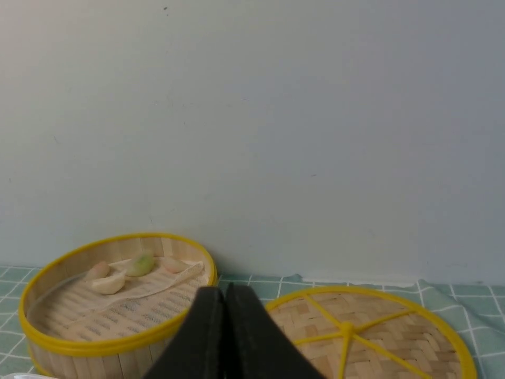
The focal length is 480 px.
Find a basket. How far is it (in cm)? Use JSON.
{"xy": [83, 315], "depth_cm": 64.9}
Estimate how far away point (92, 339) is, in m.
0.60
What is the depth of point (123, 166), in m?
0.72
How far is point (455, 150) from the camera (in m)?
0.58
